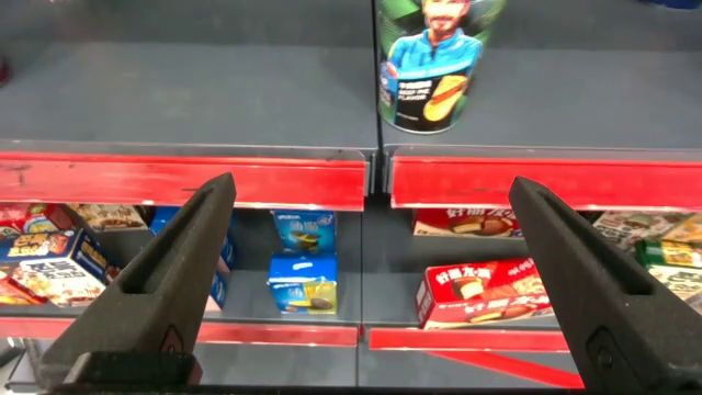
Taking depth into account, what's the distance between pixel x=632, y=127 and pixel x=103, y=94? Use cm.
43 centimeters

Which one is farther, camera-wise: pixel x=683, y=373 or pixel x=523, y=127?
pixel x=523, y=127

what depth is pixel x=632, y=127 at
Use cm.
27 centimeters

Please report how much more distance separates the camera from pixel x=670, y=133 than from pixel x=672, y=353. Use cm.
20 centimeters

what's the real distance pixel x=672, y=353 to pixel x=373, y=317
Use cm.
53 centimeters

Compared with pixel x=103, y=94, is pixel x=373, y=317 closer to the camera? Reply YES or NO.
NO

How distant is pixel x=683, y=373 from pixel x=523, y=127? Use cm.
24 centimeters

